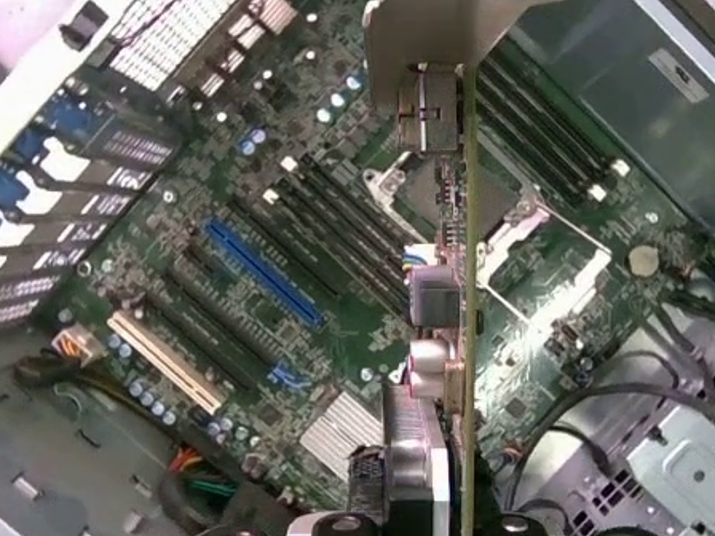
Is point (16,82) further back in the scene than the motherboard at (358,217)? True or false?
False.
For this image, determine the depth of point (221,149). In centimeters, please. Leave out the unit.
39.1
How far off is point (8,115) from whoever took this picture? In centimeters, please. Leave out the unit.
24.2
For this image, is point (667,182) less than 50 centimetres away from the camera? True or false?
True.
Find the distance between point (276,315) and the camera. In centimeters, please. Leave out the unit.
39.7
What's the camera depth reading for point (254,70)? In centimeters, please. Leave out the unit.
38.5
